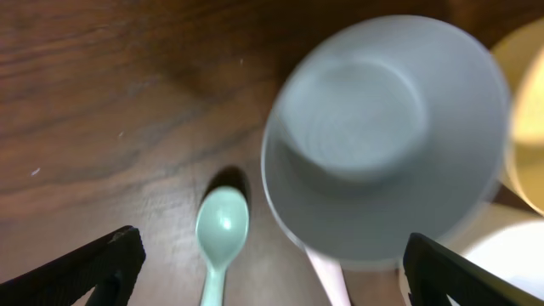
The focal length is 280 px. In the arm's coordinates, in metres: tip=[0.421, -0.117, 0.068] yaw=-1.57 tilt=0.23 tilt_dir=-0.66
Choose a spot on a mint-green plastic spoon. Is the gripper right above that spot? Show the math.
Mint-green plastic spoon: at (223, 213)
Going straight down, the gripper lands at: (251, 178)
Gap right in the picture ~ -0.018 m
Gap up in the picture ~ -0.018 m
Picture right, in the arm's axes = (cos(yaw), sin(yaw)) = (cos(-1.57), sin(-1.57)) = (0.001, -1.000)
Picture up, in the arm's axes = (-sin(yaw), cos(yaw)) = (1.000, 0.001)
Move = gap right * picture right + gap up * picture up = -0.018 * (0.001, -1.000) + (-0.018) * (1.000, 0.001) = (-0.018, 0.018) m
New position = tip + move = (0.421, -0.117) + (-0.018, 0.018) = (0.403, -0.099) m
Distance to move = sqrt((-0.018)**2 + 0.018**2) = 0.025 m
Lined up (within 0.02 m)? 0.025 >= 0.02, so no
